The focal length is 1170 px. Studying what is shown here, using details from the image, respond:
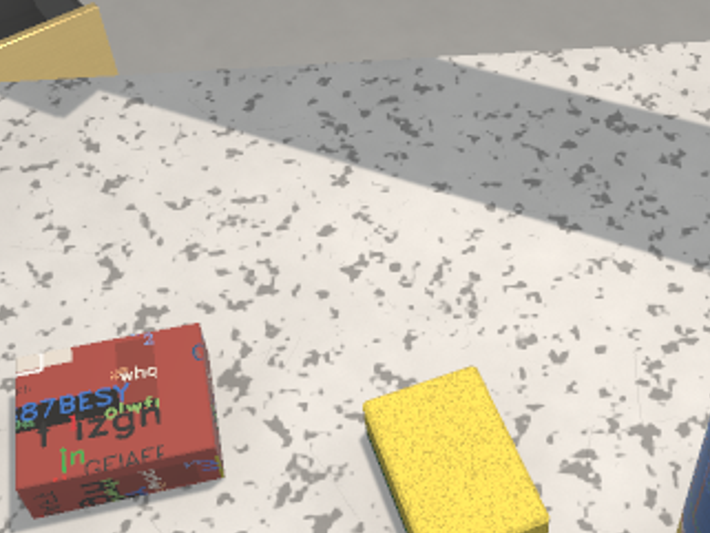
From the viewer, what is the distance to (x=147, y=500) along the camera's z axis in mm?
558

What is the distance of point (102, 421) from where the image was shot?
1.814ft

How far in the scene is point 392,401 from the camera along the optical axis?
0.550 meters

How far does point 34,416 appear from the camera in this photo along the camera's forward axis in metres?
0.558

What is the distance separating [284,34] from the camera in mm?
1927

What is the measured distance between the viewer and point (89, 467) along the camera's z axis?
1.765 feet

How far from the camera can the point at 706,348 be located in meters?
0.585
